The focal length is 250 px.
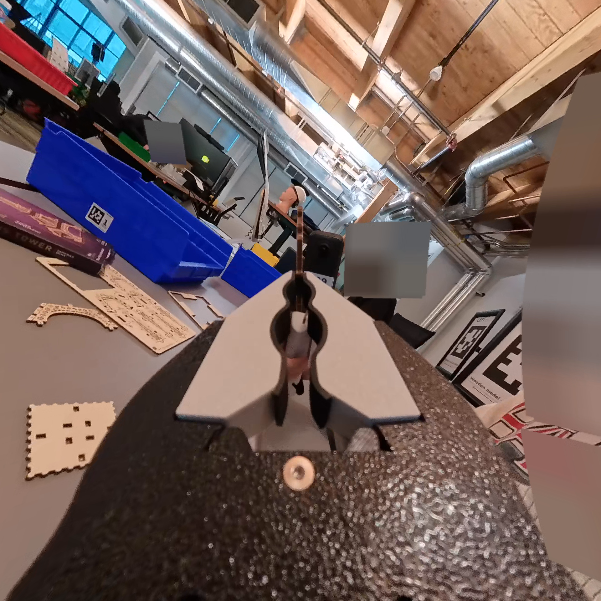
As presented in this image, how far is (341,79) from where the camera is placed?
144.00 inches

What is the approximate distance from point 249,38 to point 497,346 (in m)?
4.112

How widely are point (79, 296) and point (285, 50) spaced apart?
4100mm

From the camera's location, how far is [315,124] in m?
4.225

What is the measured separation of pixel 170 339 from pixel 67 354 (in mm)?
109

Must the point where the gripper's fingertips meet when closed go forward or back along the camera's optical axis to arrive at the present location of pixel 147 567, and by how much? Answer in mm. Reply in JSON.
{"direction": "back", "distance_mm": 114}

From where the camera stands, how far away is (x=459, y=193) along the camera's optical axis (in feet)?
11.229

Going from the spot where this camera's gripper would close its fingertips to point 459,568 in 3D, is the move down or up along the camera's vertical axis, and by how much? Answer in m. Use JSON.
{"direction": "down", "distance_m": 0.056}

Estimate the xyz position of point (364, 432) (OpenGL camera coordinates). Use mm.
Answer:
(16, -32, -61)

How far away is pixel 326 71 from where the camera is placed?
3.636 meters

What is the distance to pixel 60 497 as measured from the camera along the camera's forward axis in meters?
0.134

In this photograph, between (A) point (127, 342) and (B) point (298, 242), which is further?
(A) point (127, 342)

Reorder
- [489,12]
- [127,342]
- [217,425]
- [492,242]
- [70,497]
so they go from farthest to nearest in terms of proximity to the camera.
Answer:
[492,242], [489,12], [127,342], [70,497], [217,425]

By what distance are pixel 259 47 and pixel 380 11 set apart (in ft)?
4.563

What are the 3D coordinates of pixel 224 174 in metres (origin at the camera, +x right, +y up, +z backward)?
(-0.652, 1.076, -2.158)

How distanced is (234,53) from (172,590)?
678.7 centimetres

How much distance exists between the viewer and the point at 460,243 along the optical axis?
357.8cm

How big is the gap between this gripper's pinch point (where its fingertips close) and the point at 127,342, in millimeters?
215

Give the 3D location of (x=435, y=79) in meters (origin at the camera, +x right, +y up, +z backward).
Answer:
(1.375, 2.251, -2.566)

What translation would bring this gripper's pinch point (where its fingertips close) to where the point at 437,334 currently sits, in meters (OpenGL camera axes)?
(1.998, -0.516, -3.534)

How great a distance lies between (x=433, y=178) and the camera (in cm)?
385.9

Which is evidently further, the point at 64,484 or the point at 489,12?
the point at 489,12

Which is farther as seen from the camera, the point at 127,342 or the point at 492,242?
the point at 492,242

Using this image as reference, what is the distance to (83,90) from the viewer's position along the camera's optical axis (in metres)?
2.964

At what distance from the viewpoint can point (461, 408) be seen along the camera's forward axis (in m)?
0.067

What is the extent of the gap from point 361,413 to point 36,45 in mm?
6740

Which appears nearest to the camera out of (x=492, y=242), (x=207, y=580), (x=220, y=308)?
(x=207, y=580)
